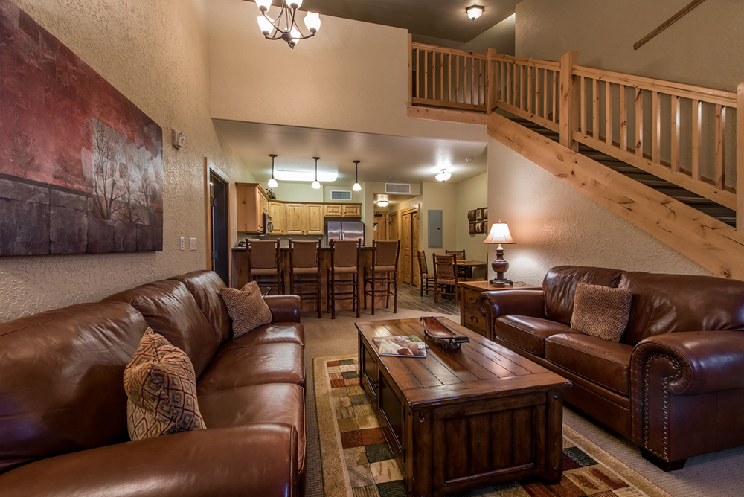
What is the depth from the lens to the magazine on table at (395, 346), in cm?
187.2
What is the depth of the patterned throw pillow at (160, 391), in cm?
85.6
